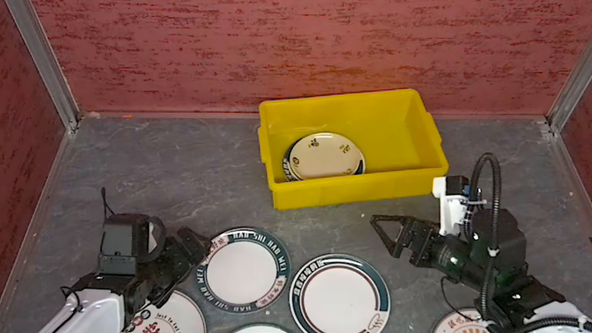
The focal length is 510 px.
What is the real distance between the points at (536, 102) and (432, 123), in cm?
33.4
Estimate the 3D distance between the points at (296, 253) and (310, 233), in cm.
5.7
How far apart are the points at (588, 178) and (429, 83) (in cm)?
42.5
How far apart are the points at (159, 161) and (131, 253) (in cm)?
48.0
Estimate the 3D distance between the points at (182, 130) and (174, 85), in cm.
10.8
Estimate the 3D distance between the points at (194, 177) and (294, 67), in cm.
33.8
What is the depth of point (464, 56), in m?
1.15
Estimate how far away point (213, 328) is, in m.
0.90
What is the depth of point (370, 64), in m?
1.16
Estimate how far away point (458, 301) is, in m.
0.94
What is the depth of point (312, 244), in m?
1.02
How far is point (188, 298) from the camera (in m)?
0.92
